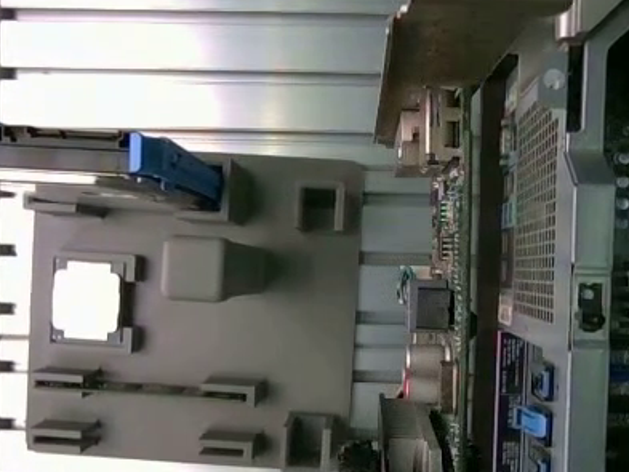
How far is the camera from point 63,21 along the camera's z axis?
45.6 cm

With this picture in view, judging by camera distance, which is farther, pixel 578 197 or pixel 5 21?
pixel 5 21

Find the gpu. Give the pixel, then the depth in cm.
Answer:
(420,456), 12.6 cm

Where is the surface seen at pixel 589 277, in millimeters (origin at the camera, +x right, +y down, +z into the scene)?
(111, 17, 244)

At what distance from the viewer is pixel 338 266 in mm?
419

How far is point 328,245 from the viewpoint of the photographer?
420 millimetres

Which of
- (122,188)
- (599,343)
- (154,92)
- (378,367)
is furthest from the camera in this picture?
(154,92)

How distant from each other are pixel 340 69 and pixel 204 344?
0.204 meters

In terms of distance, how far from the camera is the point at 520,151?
350 mm

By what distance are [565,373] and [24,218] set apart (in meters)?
0.369

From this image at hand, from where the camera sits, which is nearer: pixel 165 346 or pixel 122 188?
pixel 122 188

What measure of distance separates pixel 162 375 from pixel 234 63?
214mm

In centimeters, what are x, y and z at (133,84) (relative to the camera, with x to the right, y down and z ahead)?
(-12.0, -10.1, 44.6)

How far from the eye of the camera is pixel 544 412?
27.1cm

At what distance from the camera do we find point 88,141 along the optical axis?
11.16 inches

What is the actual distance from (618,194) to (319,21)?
22.5cm

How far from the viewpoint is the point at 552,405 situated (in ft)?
0.858

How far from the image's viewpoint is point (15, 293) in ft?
1.472
